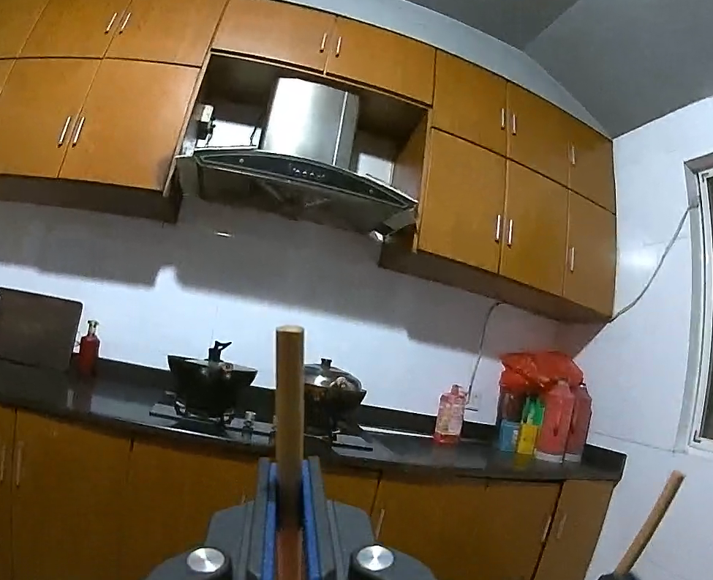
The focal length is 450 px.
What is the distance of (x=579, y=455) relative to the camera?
1839 millimetres

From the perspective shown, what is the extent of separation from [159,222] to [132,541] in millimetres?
1268

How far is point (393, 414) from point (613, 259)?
1.355 meters

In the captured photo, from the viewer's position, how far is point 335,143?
169.1 centimetres

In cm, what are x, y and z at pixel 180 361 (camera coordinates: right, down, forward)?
(-57.6, 22.6, 138.0)

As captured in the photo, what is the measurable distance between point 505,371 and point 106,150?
77.38 inches

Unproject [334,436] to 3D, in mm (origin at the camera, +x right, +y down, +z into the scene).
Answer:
(-71, 510, 1521)

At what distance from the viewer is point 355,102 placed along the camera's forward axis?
173.9 centimetres

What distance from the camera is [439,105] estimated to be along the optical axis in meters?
1.787

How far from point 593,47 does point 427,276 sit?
145.4 centimetres

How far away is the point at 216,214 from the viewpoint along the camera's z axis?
183.6 cm

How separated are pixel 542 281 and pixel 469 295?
407 mm

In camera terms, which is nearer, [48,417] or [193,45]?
[48,417]

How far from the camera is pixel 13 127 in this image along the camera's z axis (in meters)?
1.265

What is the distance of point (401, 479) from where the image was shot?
1.339 meters

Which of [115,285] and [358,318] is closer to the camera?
[115,285]

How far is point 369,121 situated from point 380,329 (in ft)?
3.112

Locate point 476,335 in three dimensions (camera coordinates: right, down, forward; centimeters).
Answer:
(58.7, 20.4, 213.4)

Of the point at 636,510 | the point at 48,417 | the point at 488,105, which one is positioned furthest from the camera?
the point at 488,105

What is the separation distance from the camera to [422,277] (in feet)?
6.795

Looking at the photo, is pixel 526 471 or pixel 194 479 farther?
pixel 526 471

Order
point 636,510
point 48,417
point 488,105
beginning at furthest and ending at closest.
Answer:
point 488,105, point 636,510, point 48,417

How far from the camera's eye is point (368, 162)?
2.080 metres
